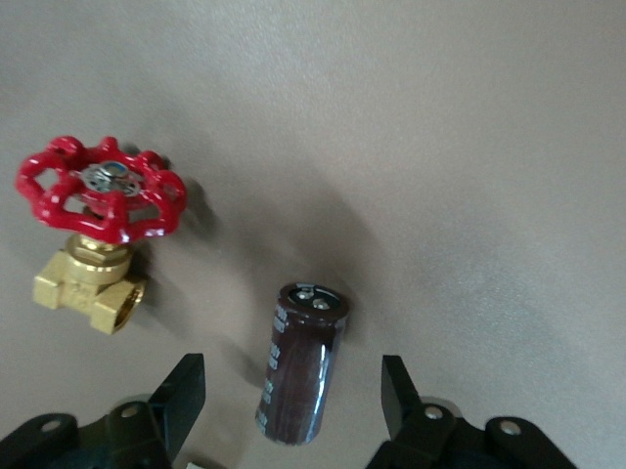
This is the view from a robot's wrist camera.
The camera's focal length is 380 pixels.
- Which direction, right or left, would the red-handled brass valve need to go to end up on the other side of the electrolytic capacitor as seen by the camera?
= right
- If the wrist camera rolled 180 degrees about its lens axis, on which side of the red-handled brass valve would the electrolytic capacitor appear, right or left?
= left
